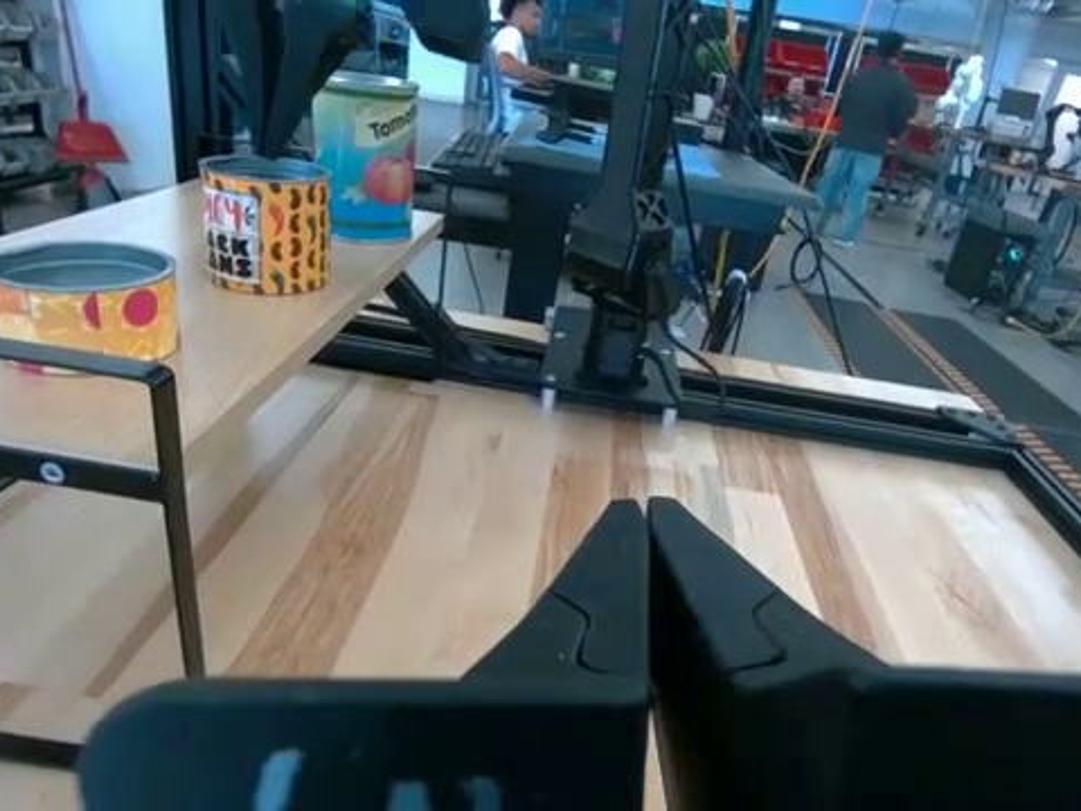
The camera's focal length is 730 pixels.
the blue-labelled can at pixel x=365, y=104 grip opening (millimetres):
61
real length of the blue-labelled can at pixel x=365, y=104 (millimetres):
98
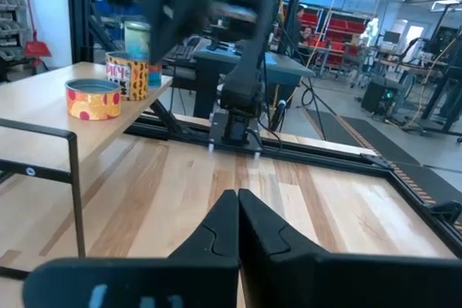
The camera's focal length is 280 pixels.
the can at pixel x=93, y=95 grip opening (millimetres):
58
